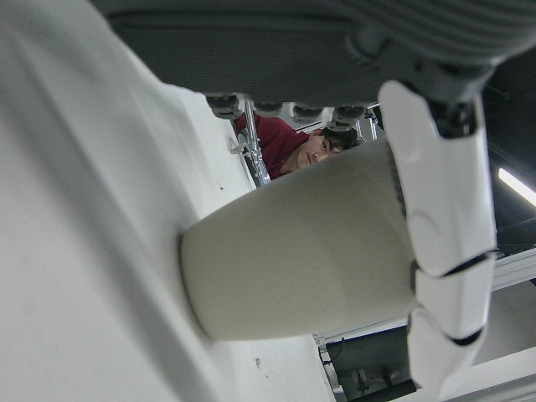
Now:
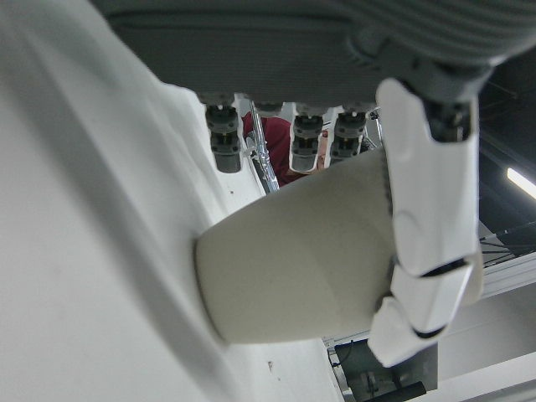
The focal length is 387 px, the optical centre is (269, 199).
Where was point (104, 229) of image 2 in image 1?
[79, 222]
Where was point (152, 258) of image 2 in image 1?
[133, 252]
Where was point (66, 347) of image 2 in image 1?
[32, 344]
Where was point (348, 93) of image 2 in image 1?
on the gripper
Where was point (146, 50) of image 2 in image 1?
on the gripper
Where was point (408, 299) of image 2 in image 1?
moved
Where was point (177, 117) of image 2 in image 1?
[164, 110]
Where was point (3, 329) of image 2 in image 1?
out of view
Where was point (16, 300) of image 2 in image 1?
out of view
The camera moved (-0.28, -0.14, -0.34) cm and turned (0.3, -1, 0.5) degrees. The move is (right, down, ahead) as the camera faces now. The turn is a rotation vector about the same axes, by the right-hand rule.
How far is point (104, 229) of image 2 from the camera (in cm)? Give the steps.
Match in image 1: (79, 222)
Lens distortion: small
With the camera's turn undone = (79, 222) rotated by (-0.3, 1, -0.5) degrees = (87, 225)
Parallax in x = 87 - 104 = -17 px
Pixels from centre = 87 - 269 = -182 px
Depth = (focal length · move right - pixels from centre · move ahead) / parallax = (387 · (-0.28) - (-182) · (-0.34)) / (-17) = (-108.36 - 61.88) / (-17) = -170.24 / (-17) = 10.0 cm
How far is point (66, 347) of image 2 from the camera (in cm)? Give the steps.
Match in image 1: (32, 344)
Lens distortion: small
With the camera's turn undone = (32, 344) rotated by (-0.3, 1, -0.5) degrees = (42, 347)
Parallax in x = 42 - 66 = -24 px
Pixels from centre = 42 - 269 = -227 px
Depth = (focal length · move right - pixels from centre · move ahead) / parallax = (387 · (-0.28) - (-227) · (-0.34)) / (-24) = (-108.36 - 77.18) / (-24) = -185.54 / (-24) = 7.7 cm
